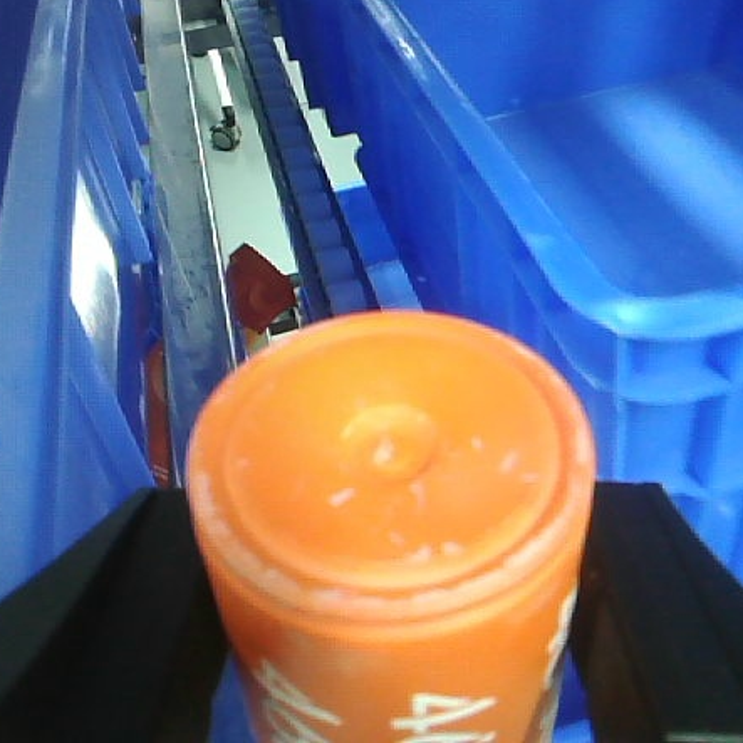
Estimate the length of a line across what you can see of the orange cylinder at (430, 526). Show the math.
Real size ≈ 4.2 cm
Endpoints: (195, 526), (589, 526)
Size in pixels = 589 − 195 = 394 px
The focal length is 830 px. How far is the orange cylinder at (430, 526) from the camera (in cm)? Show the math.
Distance = focal length × real size ÷ size in pixels = 830 × 4.2 ÷ 394 = 8.8 cm
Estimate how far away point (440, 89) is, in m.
0.339
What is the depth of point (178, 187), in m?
0.573
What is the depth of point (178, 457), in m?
0.372
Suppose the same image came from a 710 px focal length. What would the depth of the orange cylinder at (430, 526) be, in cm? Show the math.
Distance = focal length × real size ÷ size in pixels = 710 × 4.2 ÷ 394 = 7.6 cm
